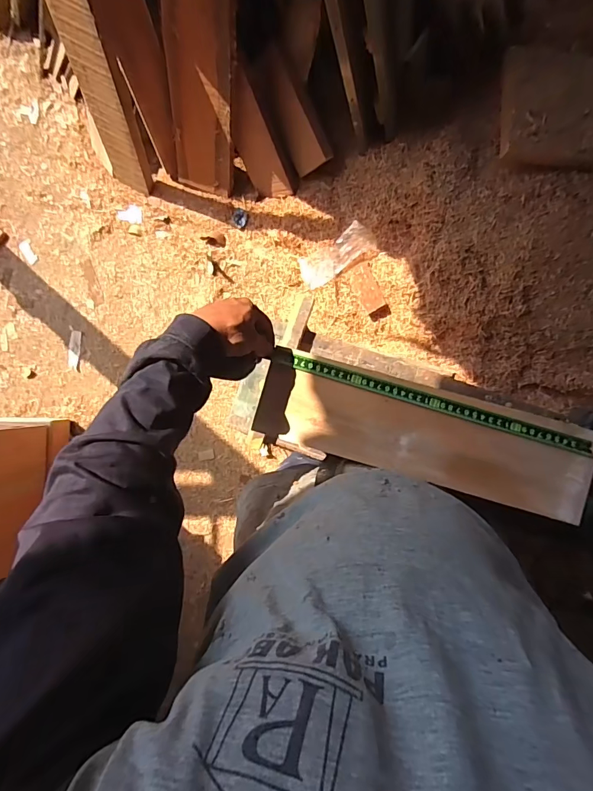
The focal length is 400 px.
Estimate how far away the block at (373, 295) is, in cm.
116.8
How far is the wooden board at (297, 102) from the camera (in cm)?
117.6
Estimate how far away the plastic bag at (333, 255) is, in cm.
120.6
